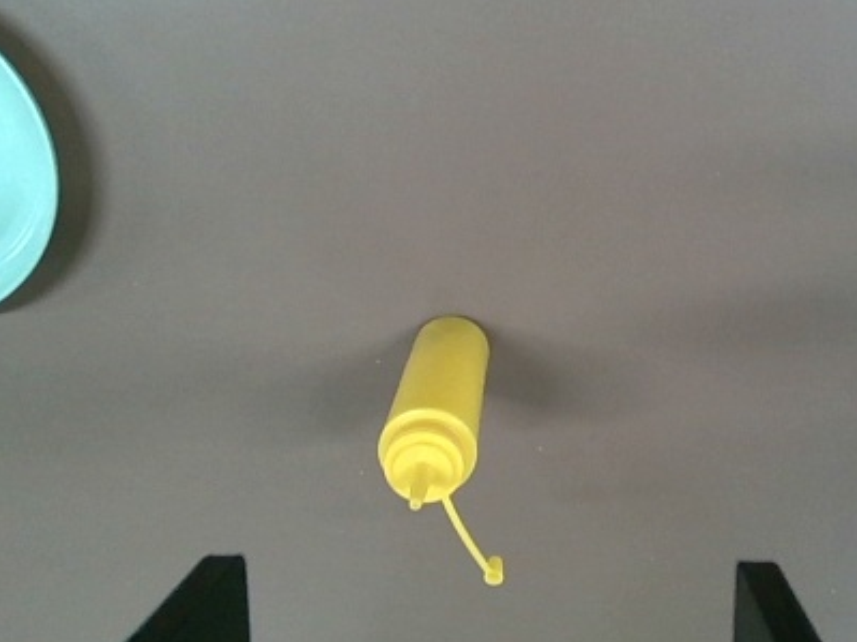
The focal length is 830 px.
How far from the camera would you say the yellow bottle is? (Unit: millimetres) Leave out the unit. 392
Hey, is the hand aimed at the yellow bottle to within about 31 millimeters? no
